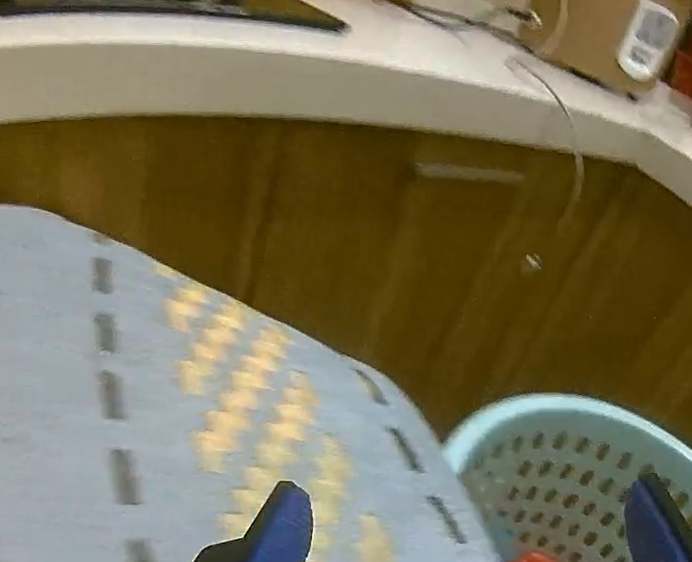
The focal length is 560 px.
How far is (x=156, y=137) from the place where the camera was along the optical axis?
1.239 ft

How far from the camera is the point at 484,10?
1062 millimetres

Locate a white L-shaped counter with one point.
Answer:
(398, 43)

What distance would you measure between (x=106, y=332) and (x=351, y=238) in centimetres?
30.7

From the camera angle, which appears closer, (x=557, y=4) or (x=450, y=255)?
(x=450, y=255)

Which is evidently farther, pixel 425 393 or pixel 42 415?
pixel 425 393

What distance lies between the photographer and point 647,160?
60.3 cm

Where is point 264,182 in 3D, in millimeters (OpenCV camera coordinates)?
(-67, -79, 447)

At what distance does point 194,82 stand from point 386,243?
264 millimetres

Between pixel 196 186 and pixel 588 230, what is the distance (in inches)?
20.05

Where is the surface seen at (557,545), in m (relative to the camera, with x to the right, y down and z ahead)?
(0.190, 0.246, 0.454)

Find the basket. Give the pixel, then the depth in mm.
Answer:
(590, 418), 401 mm

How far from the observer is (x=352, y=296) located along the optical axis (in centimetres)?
57.9

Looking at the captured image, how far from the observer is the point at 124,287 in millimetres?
279

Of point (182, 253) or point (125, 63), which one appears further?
point (182, 253)

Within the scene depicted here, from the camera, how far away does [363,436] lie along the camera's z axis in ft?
0.810

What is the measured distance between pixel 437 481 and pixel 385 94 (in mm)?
302

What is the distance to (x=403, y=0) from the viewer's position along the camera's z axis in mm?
952

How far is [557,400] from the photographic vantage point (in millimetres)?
399

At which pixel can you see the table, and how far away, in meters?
[41,345], 0.238 meters
